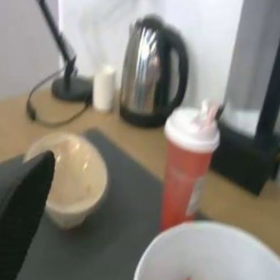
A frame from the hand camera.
Judging by eye, the shallow beige bowl at pixel (71, 180) is 60.3cm from the camera.
distance from the shallow beige bowl at pixel (71, 180) to the white lid at pixel (190, 132) is roughly 29.1cm
The depth of the white lid at pixel (190, 132) is 43.1cm.
Checking the spot at pixel (56, 198) against the spot at pixel (95, 257), the farther from the camera turns out to be the spot at pixel (56, 198).
The spot at pixel (192, 250) appears at a camera distance of 43.3cm.
The difference in camera distance, the spot at pixel (110, 13) minus the spot at pixel (148, 139), is 21.8cm.
